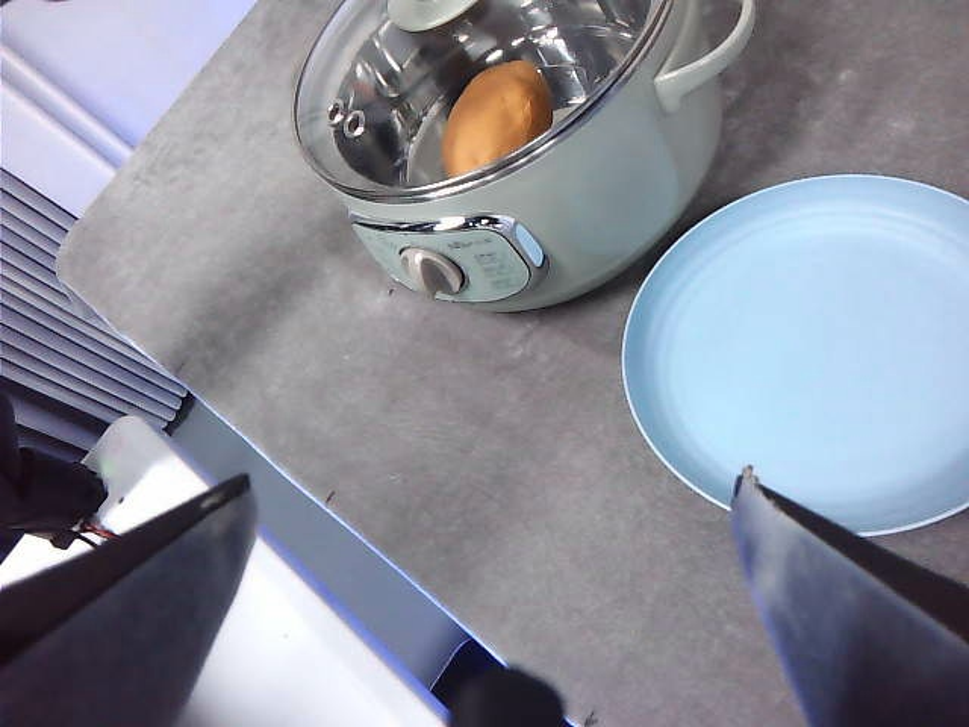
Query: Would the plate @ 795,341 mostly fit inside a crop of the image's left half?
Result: no
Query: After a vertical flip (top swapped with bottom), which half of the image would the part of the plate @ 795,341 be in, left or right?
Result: right
